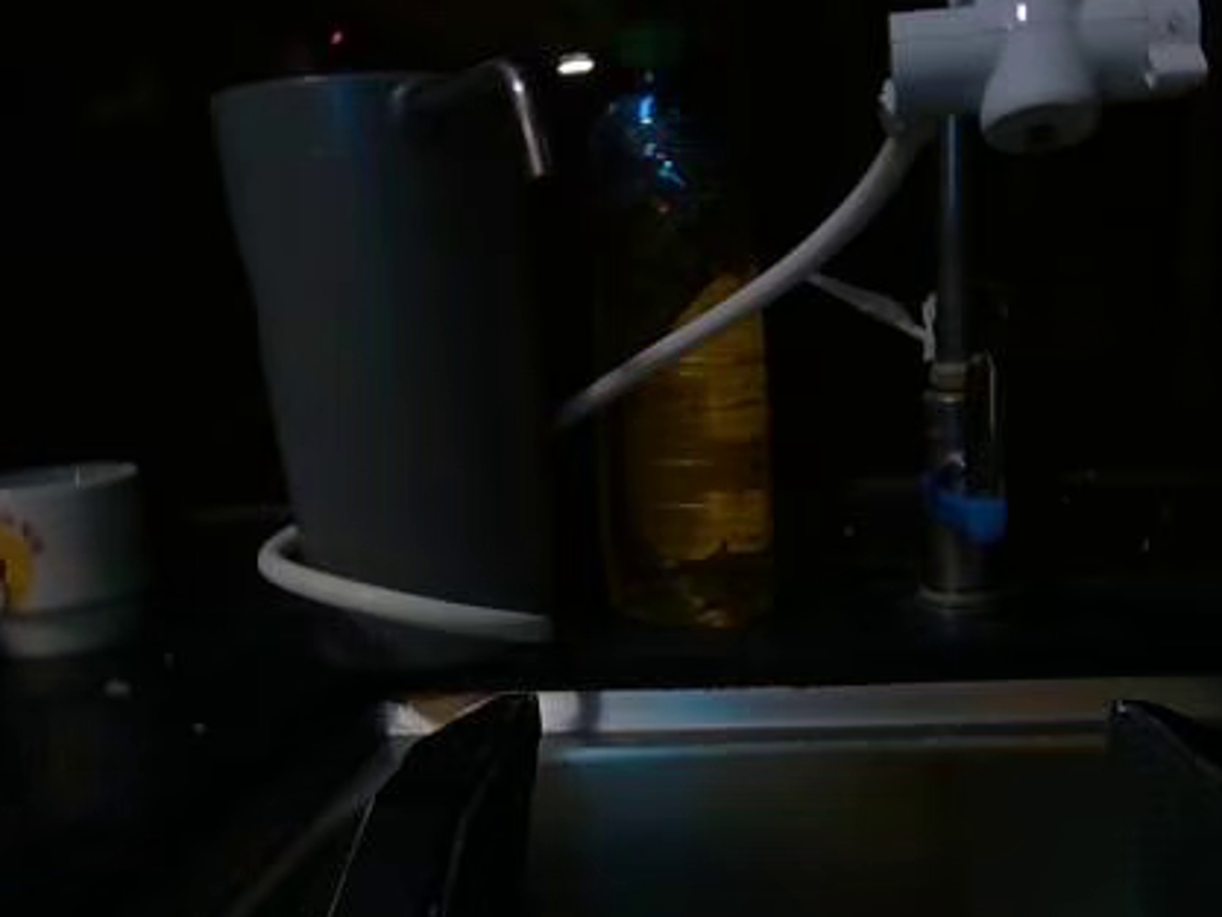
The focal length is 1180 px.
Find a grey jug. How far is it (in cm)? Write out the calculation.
Pixel: (370, 186)
Opposite edges: (375, 74), (417, 600)
Size in pixels = √((417 - 375)² + (600 - 74)²) = 528 px
Physical size ≈ 20.8 cm
Distance = focal length × physical size / size in pixels = 1180 × 20.8 / 528 = 46.5 cm
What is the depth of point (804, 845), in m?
0.494
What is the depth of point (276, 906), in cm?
40.6
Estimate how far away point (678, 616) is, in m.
0.560
